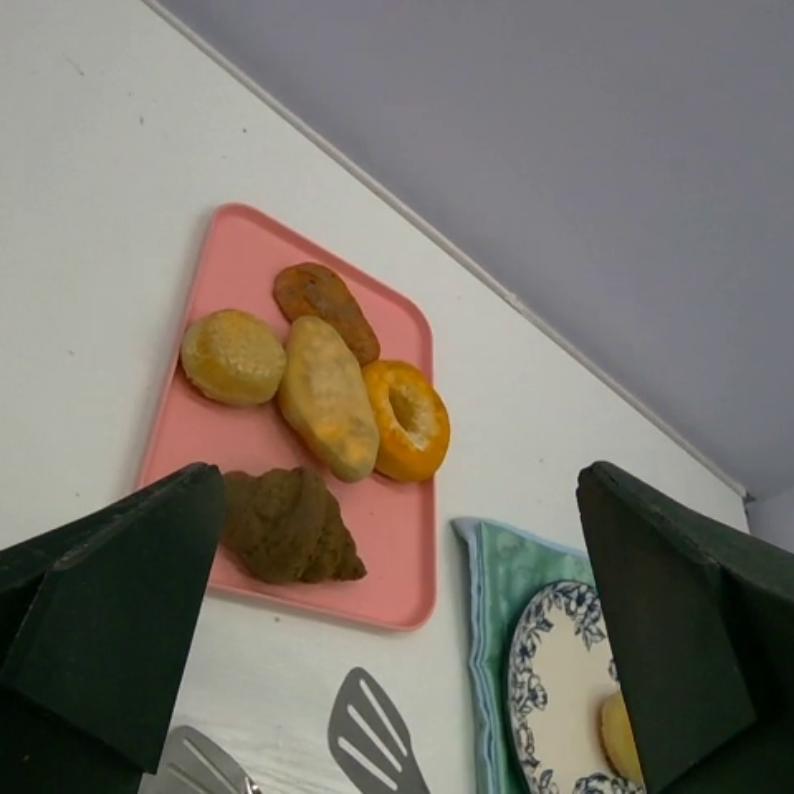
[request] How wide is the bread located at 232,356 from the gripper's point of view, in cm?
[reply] About 6.3 cm
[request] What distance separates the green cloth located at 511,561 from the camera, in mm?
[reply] About 523 mm
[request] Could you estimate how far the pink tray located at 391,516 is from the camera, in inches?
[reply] About 18.8 in
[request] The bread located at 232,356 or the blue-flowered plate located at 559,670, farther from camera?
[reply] The blue-flowered plate
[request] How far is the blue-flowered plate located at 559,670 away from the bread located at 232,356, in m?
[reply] About 0.352 m
